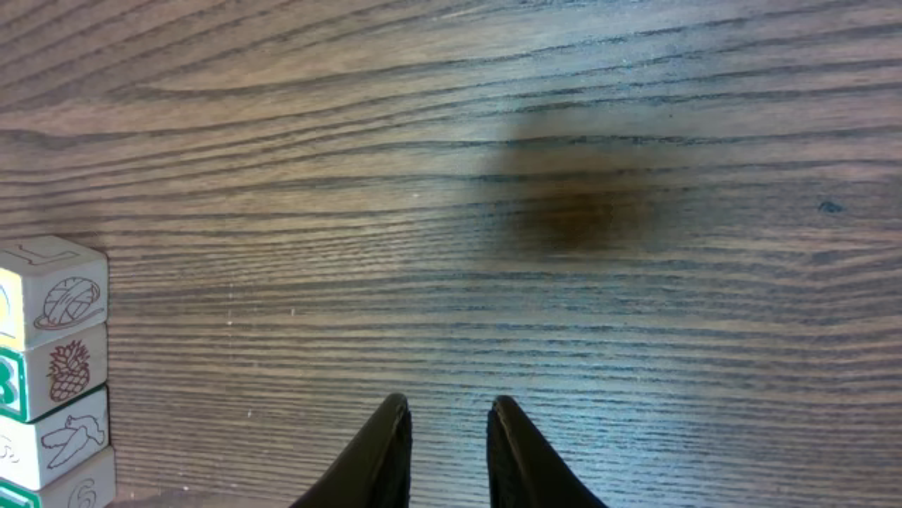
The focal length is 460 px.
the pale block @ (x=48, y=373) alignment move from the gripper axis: Left 14.8 centimeters, down 3.9 centimeters.
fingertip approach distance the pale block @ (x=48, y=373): 6.1 centimeters.
